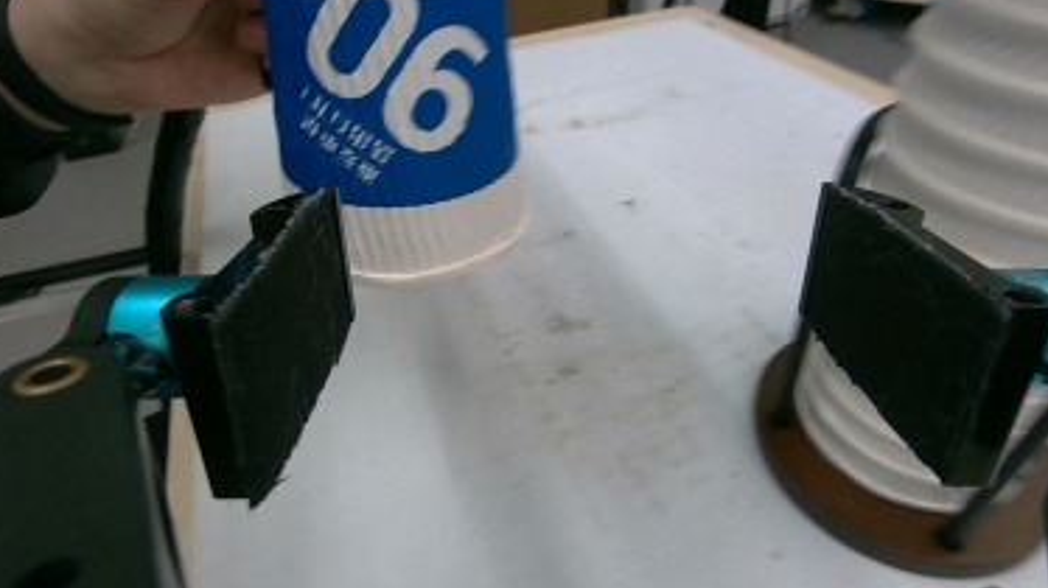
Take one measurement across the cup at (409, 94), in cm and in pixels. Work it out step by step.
Real size: about 5.8 cm
Endpoints: (276, 106), (507, 86)
Size in pixels = sqrt((507 - 276)^2 + (106 - 86)^2) = 232 px
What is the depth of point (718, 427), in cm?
25.3
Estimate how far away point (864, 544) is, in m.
0.205
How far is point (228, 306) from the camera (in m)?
0.069
